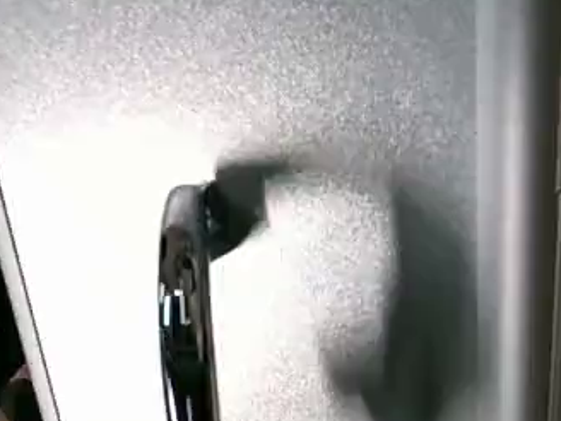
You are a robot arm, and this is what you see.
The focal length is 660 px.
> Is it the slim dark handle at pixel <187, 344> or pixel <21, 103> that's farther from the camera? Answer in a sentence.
The farther one is pixel <21, 103>.
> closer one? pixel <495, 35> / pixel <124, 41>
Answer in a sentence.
Pixel <495, 35> is nearer the lens.
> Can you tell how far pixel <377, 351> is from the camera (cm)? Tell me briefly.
Depth: 16.6 centimetres.
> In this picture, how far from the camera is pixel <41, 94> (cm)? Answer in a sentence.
Pixel <41, 94> sits about 17.0 centimetres away.
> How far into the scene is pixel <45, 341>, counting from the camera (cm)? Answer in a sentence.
It's 19.0 centimetres away.
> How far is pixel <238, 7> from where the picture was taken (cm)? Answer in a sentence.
That's 15.4 centimetres.
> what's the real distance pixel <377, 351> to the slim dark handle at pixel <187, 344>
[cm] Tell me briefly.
Estimated: 5.6 centimetres.
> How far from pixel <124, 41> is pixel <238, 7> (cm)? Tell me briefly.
roughly 3.0 centimetres
